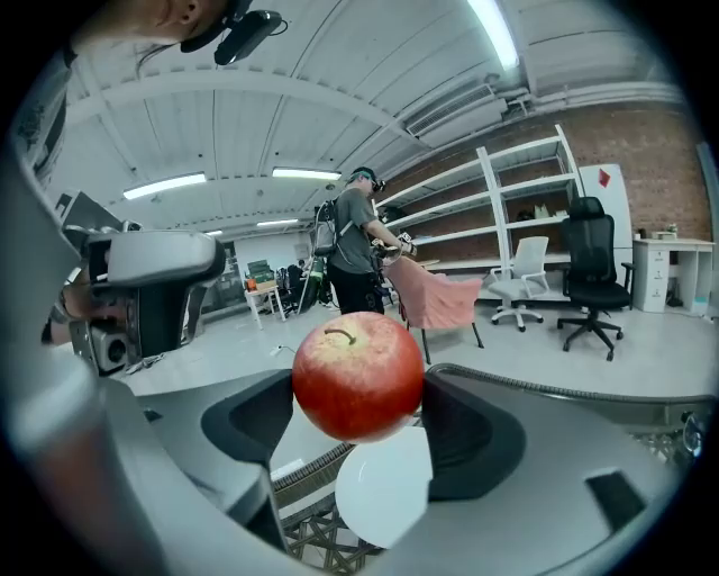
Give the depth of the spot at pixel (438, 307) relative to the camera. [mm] 1134 mm
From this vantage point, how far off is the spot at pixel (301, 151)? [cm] 211.9 cm
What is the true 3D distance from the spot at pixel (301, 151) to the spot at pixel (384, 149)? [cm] 142.0 cm
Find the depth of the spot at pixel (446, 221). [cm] 246.9 cm
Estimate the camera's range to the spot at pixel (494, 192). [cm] 143.9 cm
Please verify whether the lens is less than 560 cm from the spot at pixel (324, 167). yes
